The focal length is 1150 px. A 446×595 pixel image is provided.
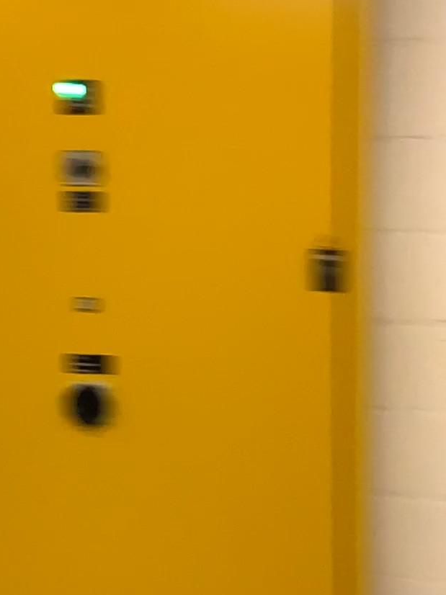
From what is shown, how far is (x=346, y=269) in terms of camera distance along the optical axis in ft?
6.28

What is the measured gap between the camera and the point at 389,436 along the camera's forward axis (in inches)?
77.7

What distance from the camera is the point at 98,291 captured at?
1.67m

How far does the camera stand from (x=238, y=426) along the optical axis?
1.68 meters

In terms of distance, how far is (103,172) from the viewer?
1.64 meters

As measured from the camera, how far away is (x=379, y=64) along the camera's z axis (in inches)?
73.7

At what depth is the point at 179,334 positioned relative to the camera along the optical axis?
1.67 meters

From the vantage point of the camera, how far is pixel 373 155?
1.90 m

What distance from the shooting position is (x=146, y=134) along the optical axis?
5.31 ft
